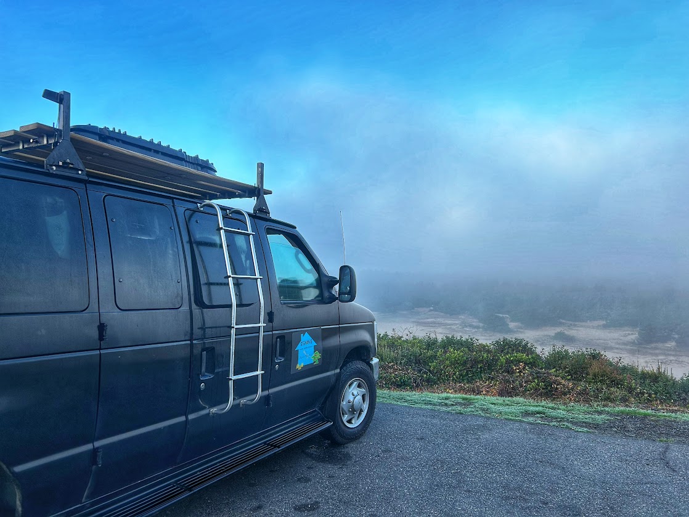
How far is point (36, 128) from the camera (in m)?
2.945
